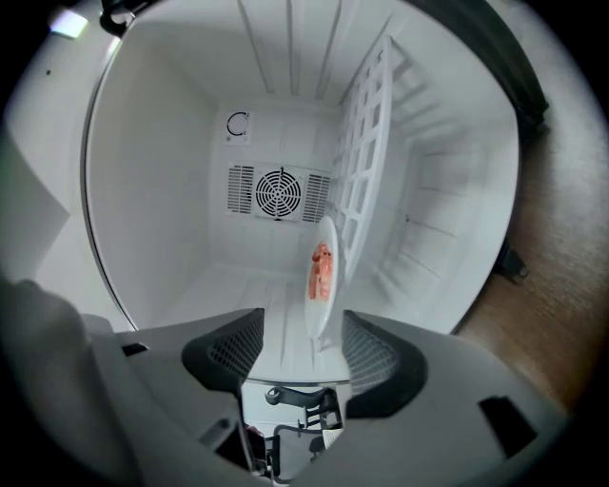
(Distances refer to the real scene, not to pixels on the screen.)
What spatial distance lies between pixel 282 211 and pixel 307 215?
4.9cm

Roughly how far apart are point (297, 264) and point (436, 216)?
0.905 feet

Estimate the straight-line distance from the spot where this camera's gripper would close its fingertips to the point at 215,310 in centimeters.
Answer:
16.9

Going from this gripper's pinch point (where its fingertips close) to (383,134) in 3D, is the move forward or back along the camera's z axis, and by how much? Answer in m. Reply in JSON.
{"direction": "back", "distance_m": 0.025}

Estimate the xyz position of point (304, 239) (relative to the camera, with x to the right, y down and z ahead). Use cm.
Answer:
(-0.1, -0.4, 28.6)

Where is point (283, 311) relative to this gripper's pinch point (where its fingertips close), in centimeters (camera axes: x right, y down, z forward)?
(-2.9, 6.6, 12.2)

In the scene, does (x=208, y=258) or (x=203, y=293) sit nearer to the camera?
(x=203, y=293)

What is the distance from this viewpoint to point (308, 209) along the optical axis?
26.5cm

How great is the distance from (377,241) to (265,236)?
0.785 feet

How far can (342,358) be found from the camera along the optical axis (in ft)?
0.541

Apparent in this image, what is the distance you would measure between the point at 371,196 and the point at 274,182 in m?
0.191

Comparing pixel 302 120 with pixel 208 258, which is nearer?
pixel 302 120

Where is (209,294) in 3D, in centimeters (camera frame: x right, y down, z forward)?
(-16.6, 9.3, 21.8)

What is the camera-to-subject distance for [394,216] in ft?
0.914

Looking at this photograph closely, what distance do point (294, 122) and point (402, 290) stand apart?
36.8 centimetres

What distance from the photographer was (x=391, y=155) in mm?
233

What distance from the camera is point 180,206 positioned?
18.1 cm

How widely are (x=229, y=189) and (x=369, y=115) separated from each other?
0.803 feet

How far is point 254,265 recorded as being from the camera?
299 millimetres

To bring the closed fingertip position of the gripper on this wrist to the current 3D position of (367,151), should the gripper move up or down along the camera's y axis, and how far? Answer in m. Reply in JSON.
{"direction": "up", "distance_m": 0.130}

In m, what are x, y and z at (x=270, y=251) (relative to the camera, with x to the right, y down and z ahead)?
(-0.069, 0.021, 0.290)

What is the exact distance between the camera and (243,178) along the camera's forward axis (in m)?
0.237

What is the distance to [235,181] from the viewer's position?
238 mm

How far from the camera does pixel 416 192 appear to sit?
232mm

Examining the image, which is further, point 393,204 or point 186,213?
point 393,204
